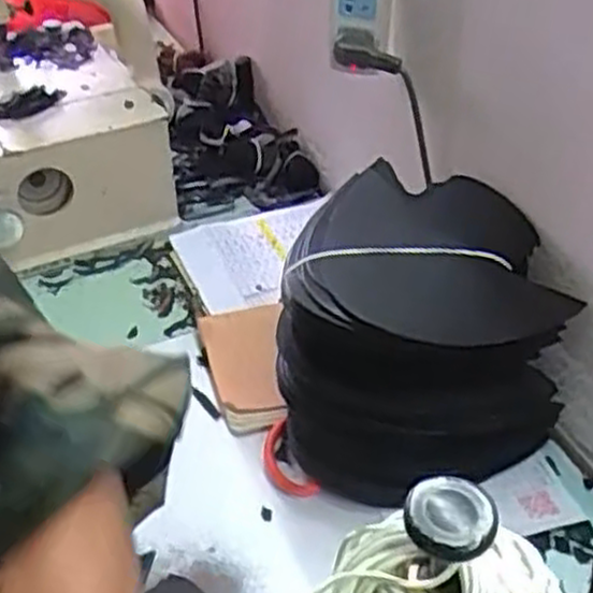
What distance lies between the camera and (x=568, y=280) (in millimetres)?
624

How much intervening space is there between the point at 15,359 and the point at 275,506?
34.3 cm

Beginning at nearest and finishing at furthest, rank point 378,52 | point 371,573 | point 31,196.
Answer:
1. point 371,573
2. point 378,52
3. point 31,196

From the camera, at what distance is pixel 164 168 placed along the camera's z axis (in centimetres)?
89.4

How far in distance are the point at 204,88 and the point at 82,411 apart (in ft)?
2.77

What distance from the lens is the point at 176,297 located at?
2.783 ft

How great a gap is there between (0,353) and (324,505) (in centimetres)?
35.4

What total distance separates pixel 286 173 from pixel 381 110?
0.831ft

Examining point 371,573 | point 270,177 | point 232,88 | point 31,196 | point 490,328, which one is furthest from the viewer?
point 232,88

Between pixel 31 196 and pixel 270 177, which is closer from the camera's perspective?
pixel 31 196

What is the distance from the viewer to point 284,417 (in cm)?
69.8

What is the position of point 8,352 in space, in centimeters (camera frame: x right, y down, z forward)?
(-12.2, 2.4, 34.9)

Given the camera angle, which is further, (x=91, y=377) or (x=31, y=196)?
(x=31, y=196)

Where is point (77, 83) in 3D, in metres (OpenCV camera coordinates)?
(-0.244, -0.237, 0.913)

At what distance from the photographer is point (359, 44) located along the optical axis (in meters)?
0.70

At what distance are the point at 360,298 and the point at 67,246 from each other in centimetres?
45.1

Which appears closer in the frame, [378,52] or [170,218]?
[378,52]

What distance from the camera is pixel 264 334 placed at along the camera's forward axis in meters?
0.79

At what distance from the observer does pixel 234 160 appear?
1.01 m

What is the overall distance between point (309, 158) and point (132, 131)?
0.781ft

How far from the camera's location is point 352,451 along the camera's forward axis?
624 millimetres

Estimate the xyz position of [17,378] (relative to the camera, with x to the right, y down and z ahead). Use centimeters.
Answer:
(-11.7, 3.4, 34.7)

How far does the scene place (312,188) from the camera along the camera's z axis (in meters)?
1.00
